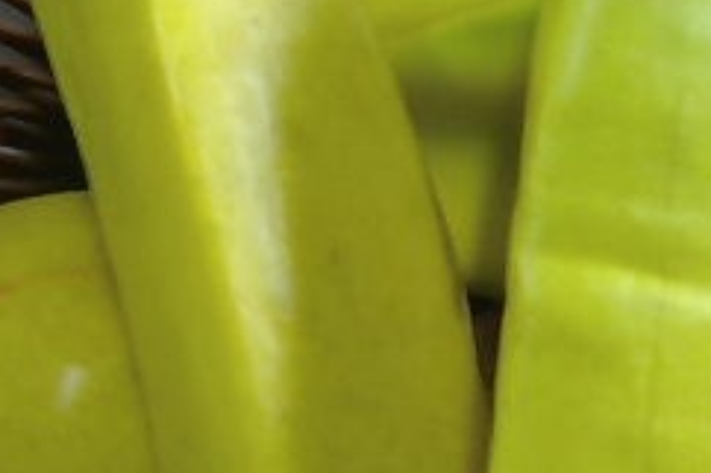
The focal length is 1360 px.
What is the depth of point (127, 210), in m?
0.16
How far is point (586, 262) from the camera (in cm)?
14.0
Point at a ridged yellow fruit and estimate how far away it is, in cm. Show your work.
Pixel: (292, 301)
Edge pixels: (109, 254), (431, 202)
Size in pixels = √((431 - 109)² + (254 - 202)²) = 326 px
Physical size ≈ 3.9 cm
Distance = focal length × physical size / size in pixels = 1360 × 3.9 / 326 = 16.3 cm
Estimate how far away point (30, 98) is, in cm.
21.8
